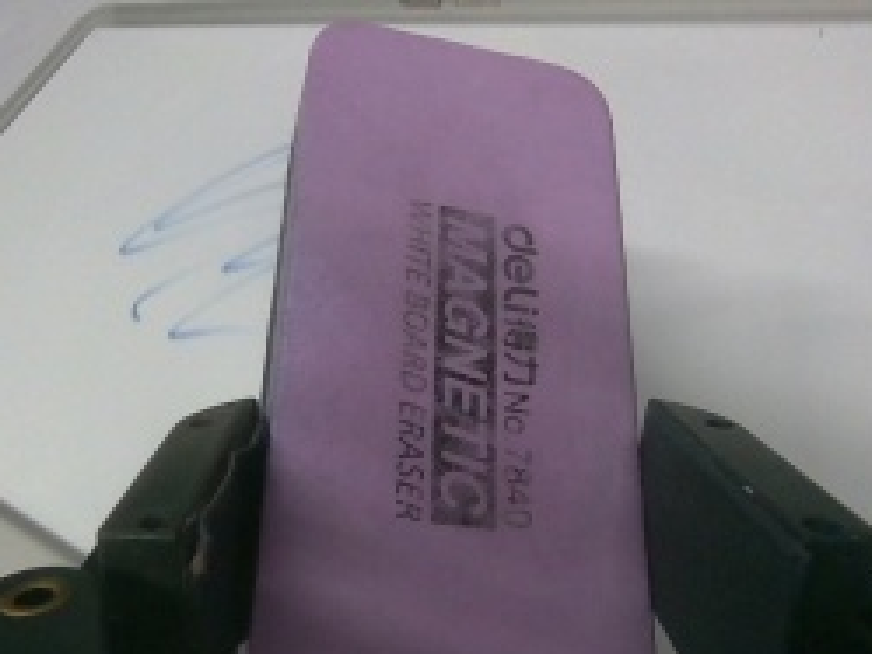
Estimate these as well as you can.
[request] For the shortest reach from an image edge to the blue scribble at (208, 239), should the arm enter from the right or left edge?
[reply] left
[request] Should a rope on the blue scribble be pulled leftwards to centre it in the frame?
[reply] no
